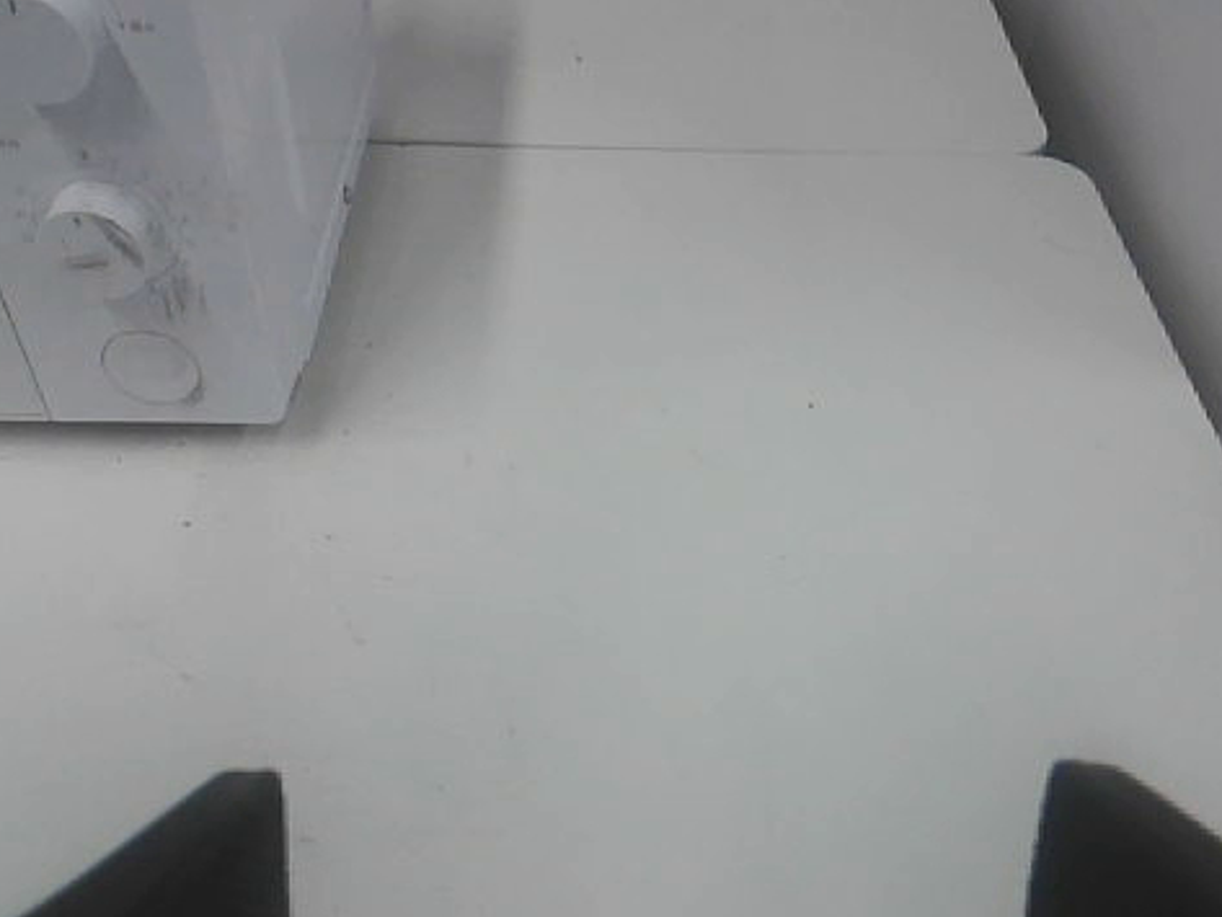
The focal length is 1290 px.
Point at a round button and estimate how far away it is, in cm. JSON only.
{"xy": [153, 368], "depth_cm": 50.2}
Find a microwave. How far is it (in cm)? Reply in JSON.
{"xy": [102, 148], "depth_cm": 43.3}
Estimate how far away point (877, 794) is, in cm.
43.6
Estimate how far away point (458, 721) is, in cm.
45.0
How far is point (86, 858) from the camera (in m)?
0.411
